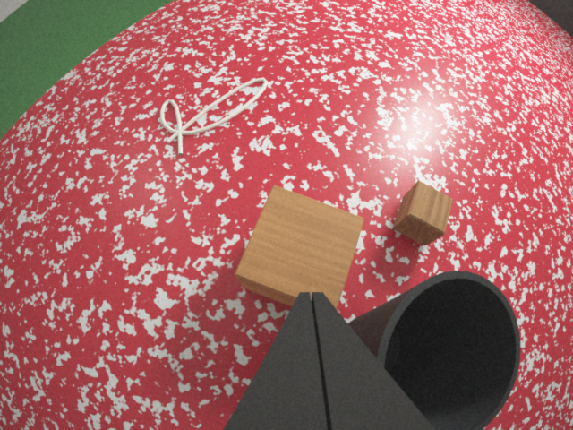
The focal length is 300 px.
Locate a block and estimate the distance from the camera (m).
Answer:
(299,248), 0.149 m

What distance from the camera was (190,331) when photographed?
17.9cm

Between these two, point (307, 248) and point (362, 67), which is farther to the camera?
point (362, 67)

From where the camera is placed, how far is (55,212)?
0.202m

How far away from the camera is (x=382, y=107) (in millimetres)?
259

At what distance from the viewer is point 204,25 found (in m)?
0.297

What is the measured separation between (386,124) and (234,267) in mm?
182

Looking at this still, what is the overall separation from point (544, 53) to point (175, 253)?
73.5 cm

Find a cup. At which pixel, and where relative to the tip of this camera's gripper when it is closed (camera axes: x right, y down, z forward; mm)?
(448, 348), offset (77, 37, 16)

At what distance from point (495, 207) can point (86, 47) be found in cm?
230.0

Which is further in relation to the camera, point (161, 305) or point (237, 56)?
point (237, 56)

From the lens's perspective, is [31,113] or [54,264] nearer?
[54,264]

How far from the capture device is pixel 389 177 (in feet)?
0.756

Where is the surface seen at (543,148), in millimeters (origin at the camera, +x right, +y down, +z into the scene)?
(325, -84, 266)

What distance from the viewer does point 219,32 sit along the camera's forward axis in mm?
291

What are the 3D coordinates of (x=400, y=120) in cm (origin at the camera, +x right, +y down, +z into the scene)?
(10.8, -8.9, 25.5)

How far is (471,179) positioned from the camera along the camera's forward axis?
23.7 cm

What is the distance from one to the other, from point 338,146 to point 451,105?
0.502ft

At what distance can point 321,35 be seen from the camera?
0.976 ft
